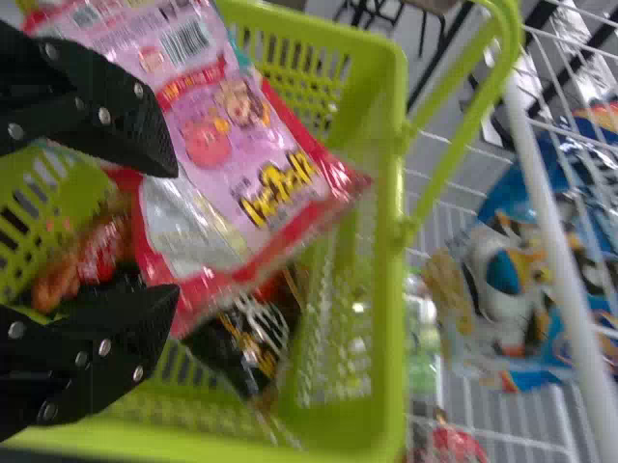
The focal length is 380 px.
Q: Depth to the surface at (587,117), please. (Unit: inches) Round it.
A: Roughly 15 in.
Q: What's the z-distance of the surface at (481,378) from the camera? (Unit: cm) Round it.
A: 45 cm or so.
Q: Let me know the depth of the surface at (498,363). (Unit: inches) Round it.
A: Estimated at 16 in.
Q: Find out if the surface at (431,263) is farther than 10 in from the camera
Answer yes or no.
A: yes
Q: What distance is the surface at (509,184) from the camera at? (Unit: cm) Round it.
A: Roughly 45 cm.
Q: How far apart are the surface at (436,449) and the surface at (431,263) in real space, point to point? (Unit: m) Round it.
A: Straight line: 0.24 m.
